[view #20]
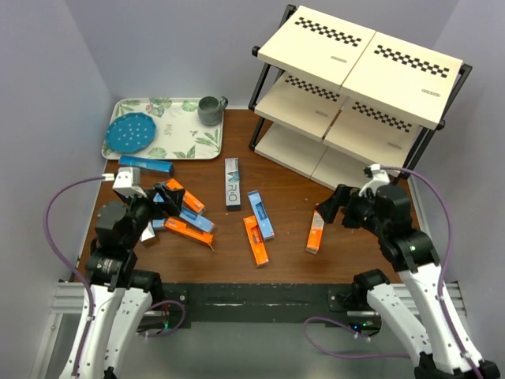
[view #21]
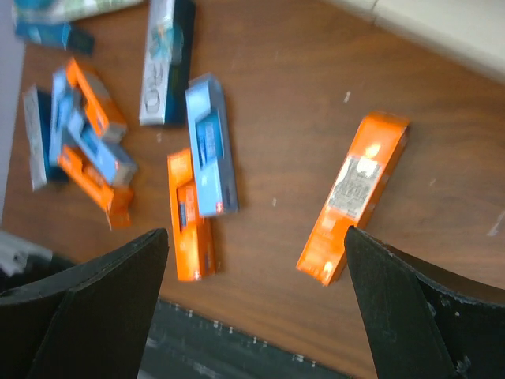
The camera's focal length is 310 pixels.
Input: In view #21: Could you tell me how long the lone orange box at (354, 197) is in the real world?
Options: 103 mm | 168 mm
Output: 168 mm
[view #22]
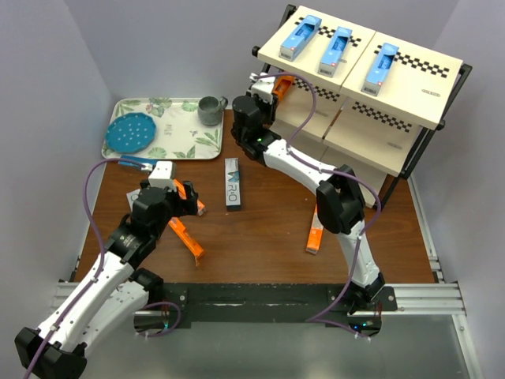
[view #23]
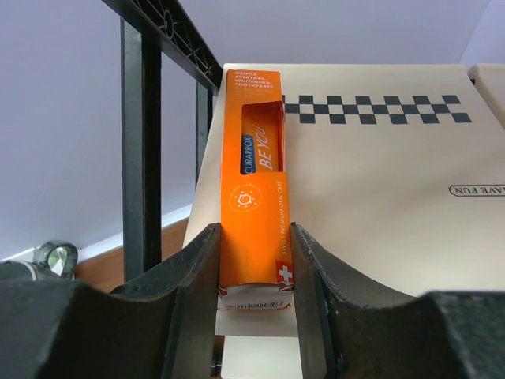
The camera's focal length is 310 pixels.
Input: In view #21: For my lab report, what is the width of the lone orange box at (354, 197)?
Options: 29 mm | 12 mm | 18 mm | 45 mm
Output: 45 mm
